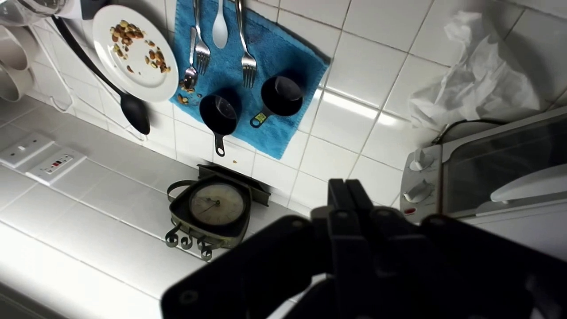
The distance from the camera to the scale at (215, 206) is 760 mm.
The distance from the camera to the plate at (161, 84) is 715 mm.
The distance from the camera to point (424, 91) is 526 mm.
The distance from the camera to point (49, 112) is 933 mm.
The distance from the camera to the blue towel at (261, 40) is 573 mm.
The distance from the camera to point (474, 198) is 435 mm.
